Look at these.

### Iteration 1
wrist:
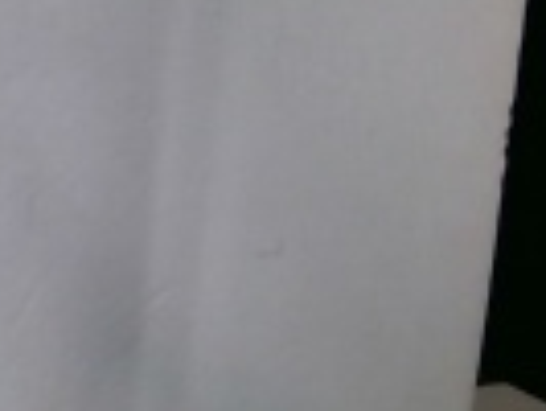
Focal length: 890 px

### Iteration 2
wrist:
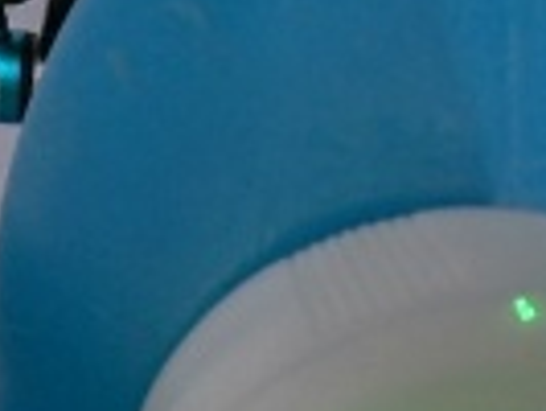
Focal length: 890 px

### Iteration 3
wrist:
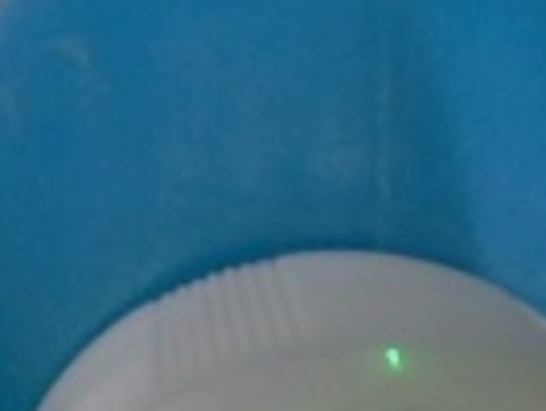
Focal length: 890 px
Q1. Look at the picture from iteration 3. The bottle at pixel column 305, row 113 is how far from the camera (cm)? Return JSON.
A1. {"answer_cm": 7.1}

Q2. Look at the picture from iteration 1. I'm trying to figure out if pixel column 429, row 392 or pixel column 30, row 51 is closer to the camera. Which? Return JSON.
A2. {"answer": "pixel column 30, row 51"}

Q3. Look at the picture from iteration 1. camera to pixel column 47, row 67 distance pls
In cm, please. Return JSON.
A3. {"answer_cm": 22.8}

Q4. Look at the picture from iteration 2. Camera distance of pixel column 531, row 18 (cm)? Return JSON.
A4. {"answer_cm": 7.1}

